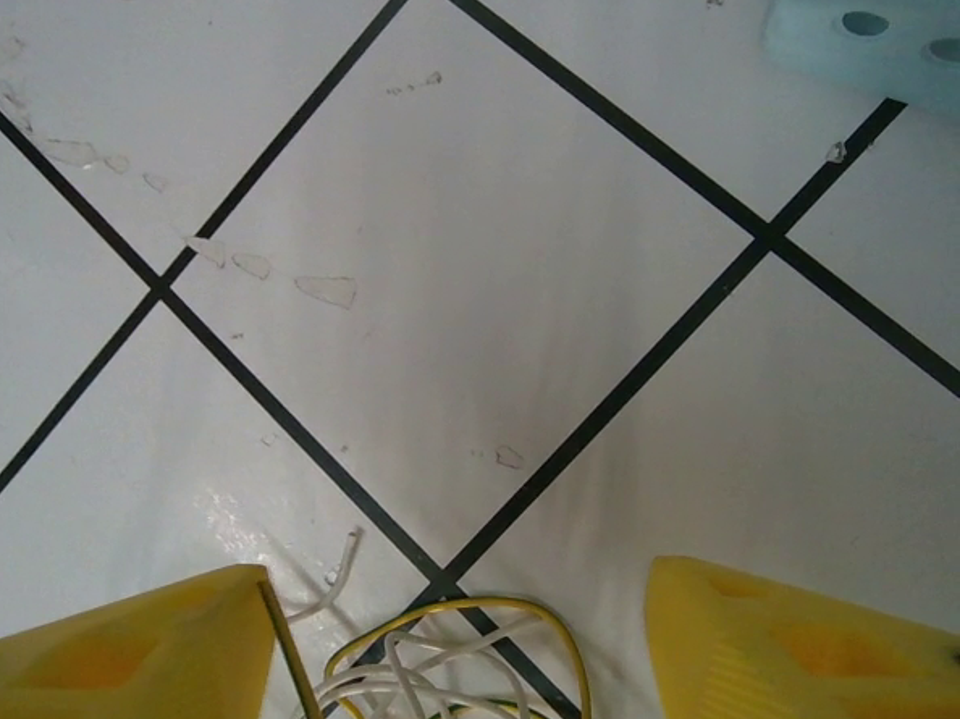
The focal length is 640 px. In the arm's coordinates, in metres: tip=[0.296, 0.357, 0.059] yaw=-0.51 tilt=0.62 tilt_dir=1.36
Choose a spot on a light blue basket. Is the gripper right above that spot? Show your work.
Light blue basket: at (871, 28)
Spot straight below the gripper: (499, 542)
Error right in the picture ≈ 0.069 m
Error up in the picture ≈ 0.090 m
Picture right, in the arm's axes = (cos(yaw), sin(yaw)) = (cos(-0.51), sin(-0.51)) = (0.873, -0.488)
Picture up, in the arm's axes = (-sin(yaw), cos(yaw)) = (0.488, 0.873)
Move = error right × picture right + error up × picture up = 0.069 × (0.873, -0.488) + 0.090 × (0.488, 0.873) = (0.104, 0.045) m
Target = tip + move = (0.296, 0.357) + (0.104, 0.045) = (0.400, 0.402) m
Length of the move = √(0.104² + 0.045²) = 0.113 m
Lined up (within 0.02 m)? 0.113 ≥ 0.02, so no
